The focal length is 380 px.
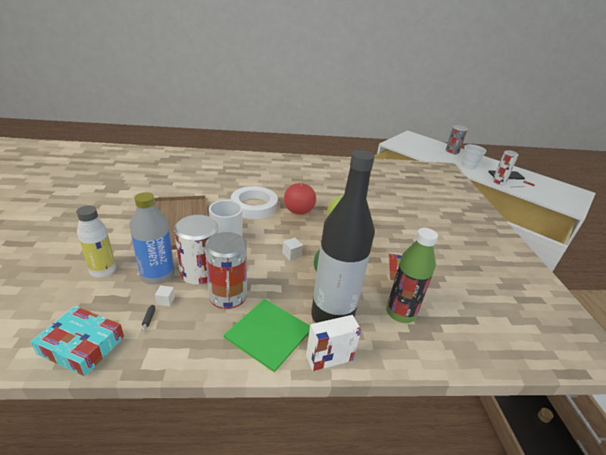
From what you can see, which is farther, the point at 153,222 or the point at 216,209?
the point at 216,209

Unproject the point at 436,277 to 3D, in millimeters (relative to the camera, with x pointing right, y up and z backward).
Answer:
(272, -102, -767)

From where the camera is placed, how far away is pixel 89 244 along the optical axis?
64.1 centimetres

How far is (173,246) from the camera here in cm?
76.2

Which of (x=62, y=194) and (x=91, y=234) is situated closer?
(x=91, y=234)

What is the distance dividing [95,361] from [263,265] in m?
0.326

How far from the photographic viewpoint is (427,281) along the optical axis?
23.98 inches

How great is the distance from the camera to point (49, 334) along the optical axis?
1.780 ft

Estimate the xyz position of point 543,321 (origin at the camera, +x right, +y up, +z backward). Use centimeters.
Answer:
(44.1, -17.3, -69.1)

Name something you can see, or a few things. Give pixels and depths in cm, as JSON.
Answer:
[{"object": "tile", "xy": [268, 334], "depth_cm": 60.4}, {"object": "bottle", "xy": [95, 243], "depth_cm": 64.3}, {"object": "plug", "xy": [148, 317], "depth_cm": 60.6}]

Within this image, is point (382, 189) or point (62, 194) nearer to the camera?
point (62, 194)

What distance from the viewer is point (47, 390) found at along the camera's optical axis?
1.684 ft

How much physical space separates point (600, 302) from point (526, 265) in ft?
2.720

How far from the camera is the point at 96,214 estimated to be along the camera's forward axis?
634 millimetres

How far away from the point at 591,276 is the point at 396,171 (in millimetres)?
1973

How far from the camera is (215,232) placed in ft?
2.133

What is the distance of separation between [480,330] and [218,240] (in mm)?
477

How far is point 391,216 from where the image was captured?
0.946 m
